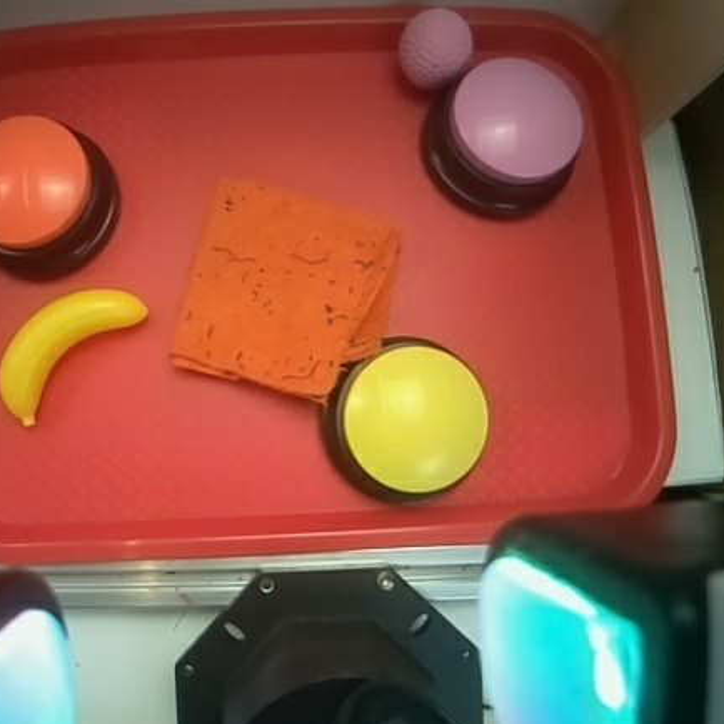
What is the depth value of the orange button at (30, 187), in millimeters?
275
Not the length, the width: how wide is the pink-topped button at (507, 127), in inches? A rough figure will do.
3
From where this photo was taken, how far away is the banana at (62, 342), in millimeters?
286
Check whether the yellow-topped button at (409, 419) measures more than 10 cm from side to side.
Nope.
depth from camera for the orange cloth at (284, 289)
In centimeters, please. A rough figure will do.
29
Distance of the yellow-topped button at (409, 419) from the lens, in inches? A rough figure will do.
11
